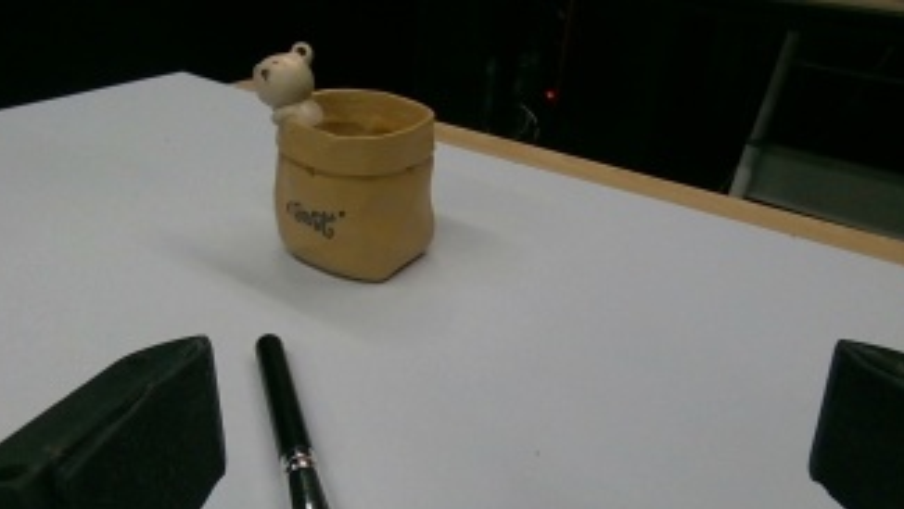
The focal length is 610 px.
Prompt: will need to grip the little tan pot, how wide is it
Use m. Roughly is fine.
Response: 0.08 m.

